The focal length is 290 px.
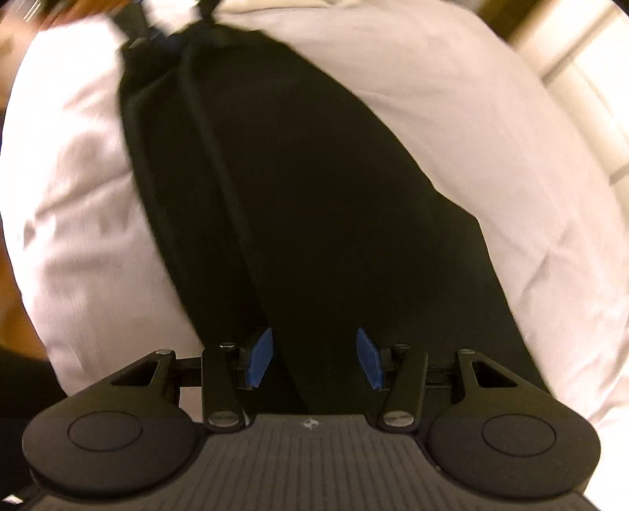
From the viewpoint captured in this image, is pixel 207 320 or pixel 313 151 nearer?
pixel 207 320

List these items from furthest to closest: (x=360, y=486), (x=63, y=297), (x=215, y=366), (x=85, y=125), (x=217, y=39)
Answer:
1. (x=217, y=39)
2. (x=85, y=125)
3. (x=63, y=297)
4. (x=215, y=366)
5. (x=360, y=486)

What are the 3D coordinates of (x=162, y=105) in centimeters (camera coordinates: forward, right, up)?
(17.2, -11.1, 11.8)

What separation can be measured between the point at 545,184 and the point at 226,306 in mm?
455

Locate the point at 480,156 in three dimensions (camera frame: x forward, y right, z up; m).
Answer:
(0.291, 0.198, 0.129)

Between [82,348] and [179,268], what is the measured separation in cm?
7.6

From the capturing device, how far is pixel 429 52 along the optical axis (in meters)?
0.344

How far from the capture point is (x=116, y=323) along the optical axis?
13.2 cm

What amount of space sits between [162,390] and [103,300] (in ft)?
0.346

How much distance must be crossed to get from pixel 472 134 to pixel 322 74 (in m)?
0.201

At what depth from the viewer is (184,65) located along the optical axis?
196mm

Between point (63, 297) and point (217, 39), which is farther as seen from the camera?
point (217, 39)

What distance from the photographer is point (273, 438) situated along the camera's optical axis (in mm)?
52

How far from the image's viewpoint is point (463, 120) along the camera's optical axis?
30.7 centimetres

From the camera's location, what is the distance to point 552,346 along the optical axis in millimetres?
234

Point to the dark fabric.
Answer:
(314, 189)

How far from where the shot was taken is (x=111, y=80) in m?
0.179

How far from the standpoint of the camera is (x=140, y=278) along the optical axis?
0.143 m
